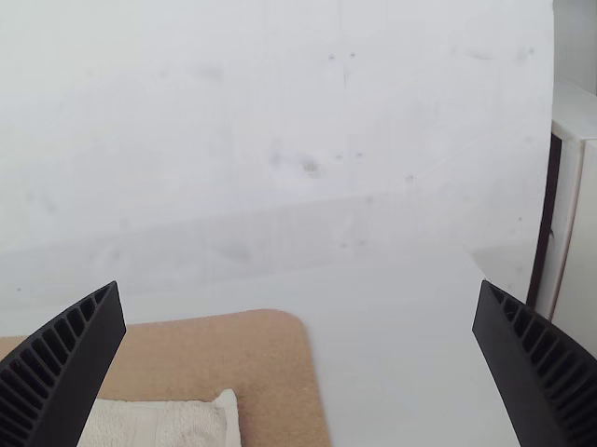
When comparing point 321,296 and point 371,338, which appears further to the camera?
point 321,296

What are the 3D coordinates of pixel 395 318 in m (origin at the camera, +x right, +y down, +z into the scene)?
(0.079, 0.073, 0.444)

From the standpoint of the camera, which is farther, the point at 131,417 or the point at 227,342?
the point at 227,342

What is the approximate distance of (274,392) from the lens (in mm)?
377

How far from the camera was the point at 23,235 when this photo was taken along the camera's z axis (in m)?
0.757

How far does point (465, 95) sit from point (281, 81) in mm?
272

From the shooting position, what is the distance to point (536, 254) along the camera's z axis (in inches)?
35.40

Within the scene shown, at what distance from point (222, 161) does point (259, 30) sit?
0.201 meters

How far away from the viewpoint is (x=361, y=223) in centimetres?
80.0

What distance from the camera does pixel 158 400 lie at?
14.84 inches

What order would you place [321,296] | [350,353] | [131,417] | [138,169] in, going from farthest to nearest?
[138,169]
[321,296]
[350,353]
[131,417]

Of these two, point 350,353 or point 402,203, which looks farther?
point 402,203

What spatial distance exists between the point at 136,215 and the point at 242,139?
20.7cm

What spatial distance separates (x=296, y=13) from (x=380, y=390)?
0.490 m

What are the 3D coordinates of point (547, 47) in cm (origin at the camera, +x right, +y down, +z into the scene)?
(38.0, -29.5, 67.2)

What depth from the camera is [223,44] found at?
638 mm

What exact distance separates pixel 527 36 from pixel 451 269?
0.423 meters

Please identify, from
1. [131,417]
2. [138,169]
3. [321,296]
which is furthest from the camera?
[138,169]

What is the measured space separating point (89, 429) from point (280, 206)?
1.608 ft

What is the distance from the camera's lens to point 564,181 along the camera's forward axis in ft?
2.599

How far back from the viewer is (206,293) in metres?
0.507

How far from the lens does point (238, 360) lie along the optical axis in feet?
1.353

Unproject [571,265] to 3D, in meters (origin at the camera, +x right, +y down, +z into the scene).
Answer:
(0.493, 0.058, 0.833)
